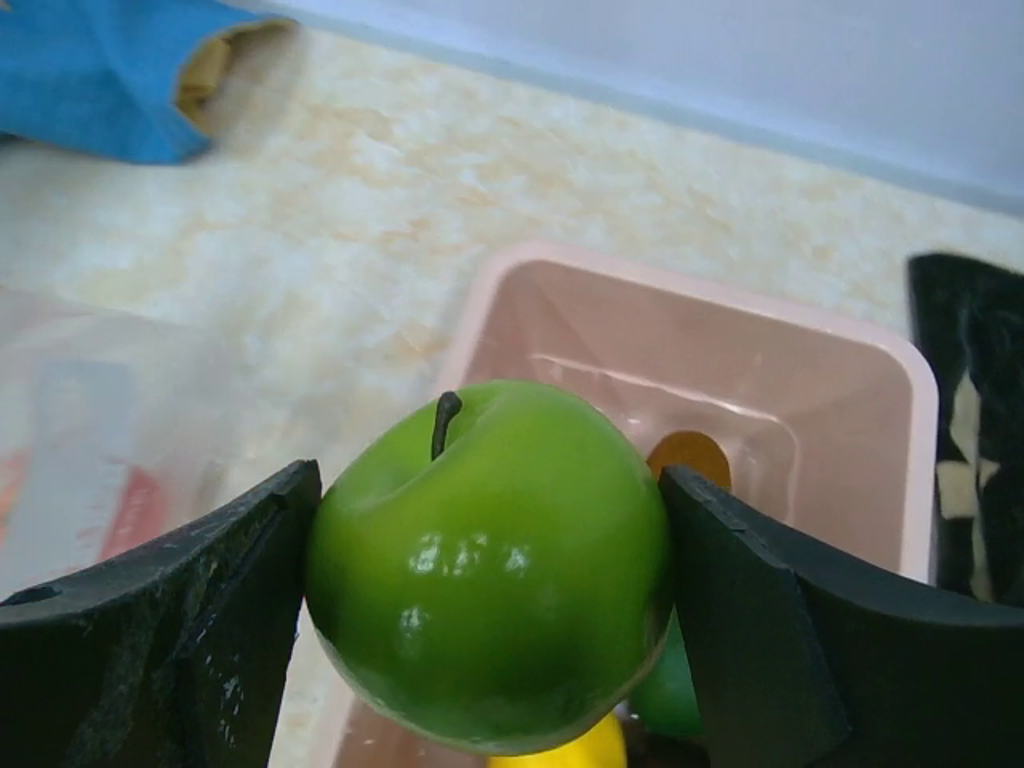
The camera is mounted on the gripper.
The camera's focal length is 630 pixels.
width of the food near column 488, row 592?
6.8 centimetres.

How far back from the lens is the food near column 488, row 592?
10.0 centimetres.

